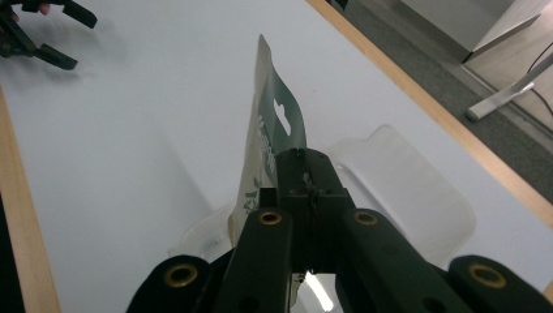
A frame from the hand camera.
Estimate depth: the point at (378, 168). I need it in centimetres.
32.9 cm
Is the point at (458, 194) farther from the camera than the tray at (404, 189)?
No
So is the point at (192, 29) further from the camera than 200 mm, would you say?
Yes
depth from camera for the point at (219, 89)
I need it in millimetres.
408 mm
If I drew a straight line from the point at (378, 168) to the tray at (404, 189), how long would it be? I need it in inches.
1.4 in
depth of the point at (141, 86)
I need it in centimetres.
39.4 cm
